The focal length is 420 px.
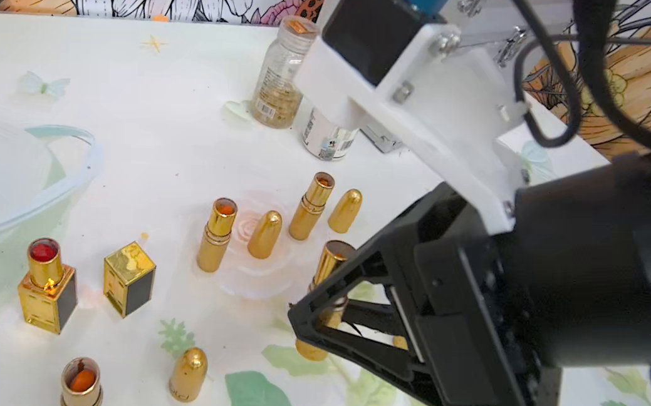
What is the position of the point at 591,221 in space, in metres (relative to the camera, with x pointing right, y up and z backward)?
(0.070, -0.005, -0.134)

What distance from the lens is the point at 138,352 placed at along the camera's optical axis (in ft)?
0.801

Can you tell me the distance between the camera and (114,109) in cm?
37.6

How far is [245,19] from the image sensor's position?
62.1 centimetres

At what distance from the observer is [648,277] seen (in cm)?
12.5

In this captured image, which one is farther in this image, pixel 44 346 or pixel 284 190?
pixel 284 190

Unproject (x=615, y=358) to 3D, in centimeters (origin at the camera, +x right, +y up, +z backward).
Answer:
(7.9, -4.1, -13.9)

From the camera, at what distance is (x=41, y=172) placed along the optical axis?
296 millimetres

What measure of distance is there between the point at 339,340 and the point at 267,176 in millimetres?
226

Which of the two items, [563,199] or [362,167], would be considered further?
[362,167]

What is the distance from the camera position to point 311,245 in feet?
1.188

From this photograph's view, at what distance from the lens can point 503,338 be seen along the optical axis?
131mm

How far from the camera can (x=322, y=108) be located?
6.48 inches

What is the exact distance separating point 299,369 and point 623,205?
208mm

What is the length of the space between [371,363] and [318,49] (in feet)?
0.397

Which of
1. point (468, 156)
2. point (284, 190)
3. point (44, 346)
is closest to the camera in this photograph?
point (468, 156)

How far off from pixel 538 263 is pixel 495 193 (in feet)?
0.073

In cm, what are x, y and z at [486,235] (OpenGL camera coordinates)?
(4.7, -0.9, -14.3)

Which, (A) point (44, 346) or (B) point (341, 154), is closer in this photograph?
(A) point (44, 346)

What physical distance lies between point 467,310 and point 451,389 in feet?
0.082

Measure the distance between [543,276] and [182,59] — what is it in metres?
0.442

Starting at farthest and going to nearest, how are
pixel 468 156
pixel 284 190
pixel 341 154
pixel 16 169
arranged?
1. pixel 341 154
2. pixel 284 190
3. pixel 16 169
4. pixel 468 156

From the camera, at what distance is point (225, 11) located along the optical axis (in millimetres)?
594
